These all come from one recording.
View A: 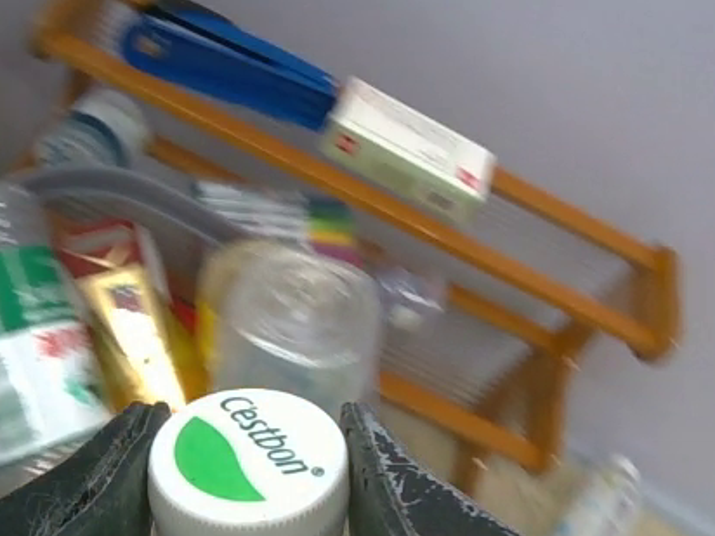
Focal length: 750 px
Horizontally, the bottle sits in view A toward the left.
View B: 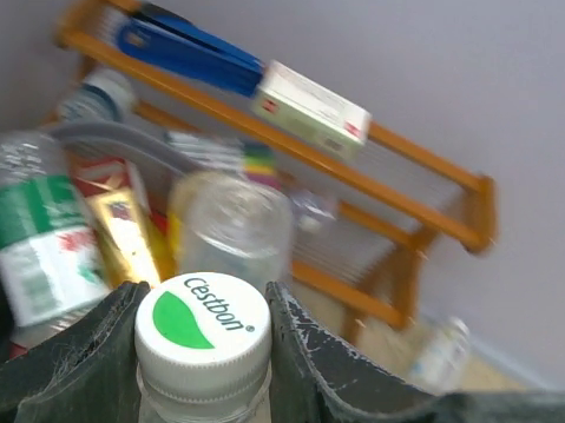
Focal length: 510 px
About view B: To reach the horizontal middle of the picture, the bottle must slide right.
